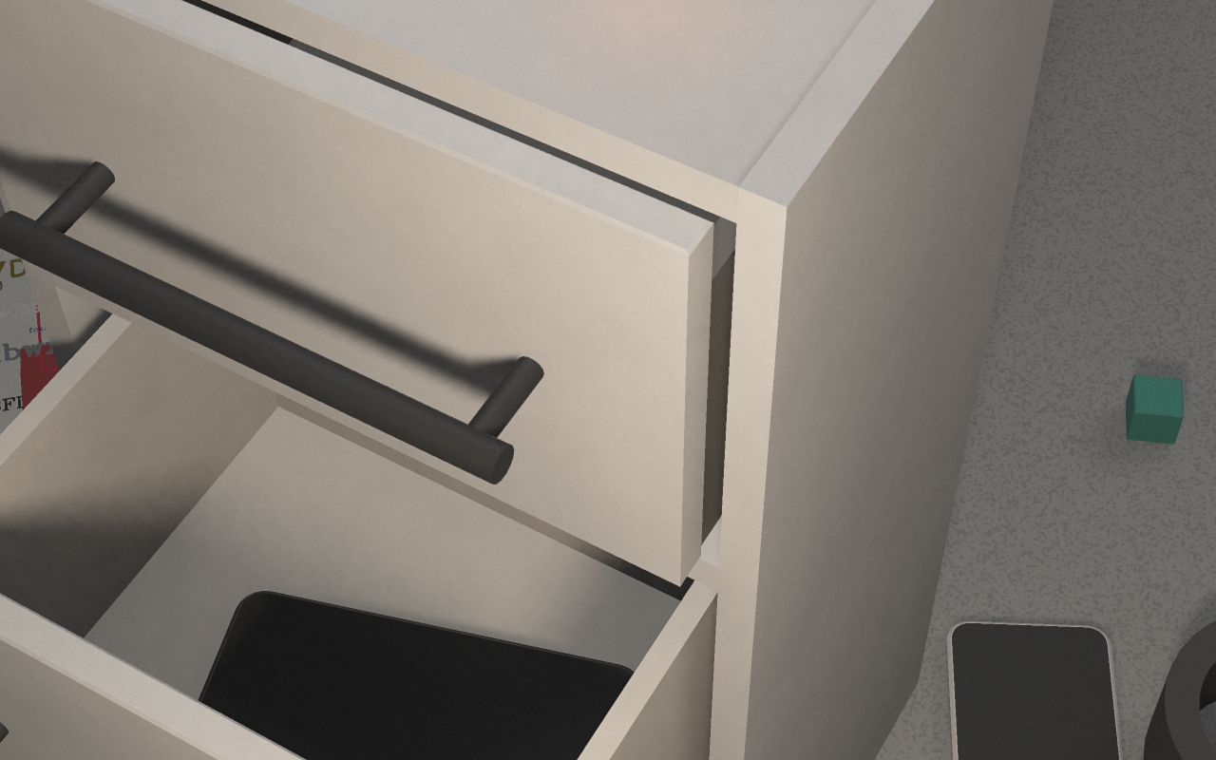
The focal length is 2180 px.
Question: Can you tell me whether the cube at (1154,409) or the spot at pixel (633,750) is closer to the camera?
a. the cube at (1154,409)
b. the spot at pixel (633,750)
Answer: b

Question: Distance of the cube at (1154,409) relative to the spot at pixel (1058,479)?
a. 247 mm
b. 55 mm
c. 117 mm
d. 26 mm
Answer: b

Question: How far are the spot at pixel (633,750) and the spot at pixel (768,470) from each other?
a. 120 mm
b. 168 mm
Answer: a

